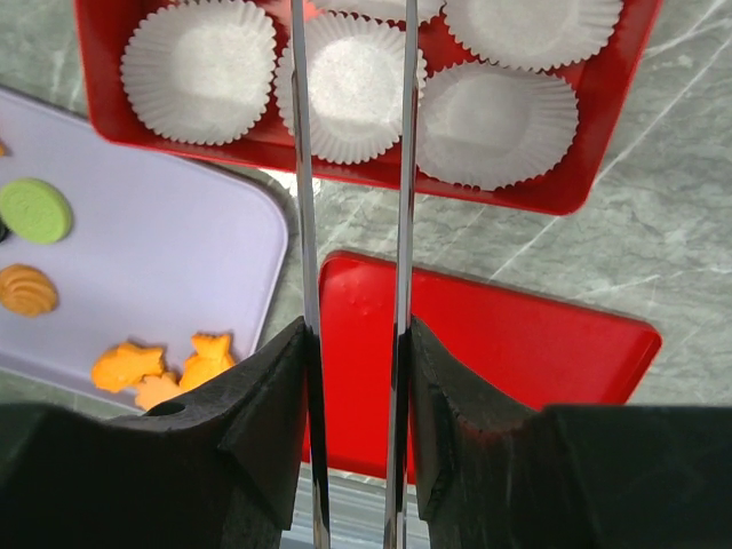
Tell which is farther away: the spot at pixel (x=707, y=94) or the spot at pixel (x=68, y=263).
A) the spot at pixel (x=707, y=94) B) the spot at pixel (x=68, y=263)
Answer:
B
Tell which is farther away: the spot at pixel (x=246, y=295) or the spot at pixel (x=305, y=321).
A) the spot at pixel (x=305, y=321) B) the spot at pixel (x=246, y=295)
Answer:
B
Tell which is farther away: the spot at pixel (x=87, y=205) or the spot at pixel (x=573, y=38).
A) the spot at pixel (x=87, y=205) B) the spot at pixel (x=573, y=38)
Answer:
A
Guess how far the spot at pixel (x=253, y=148) is from the lens.
A) 16 cm B) 10 cm C) 25 cm
Answer:
C
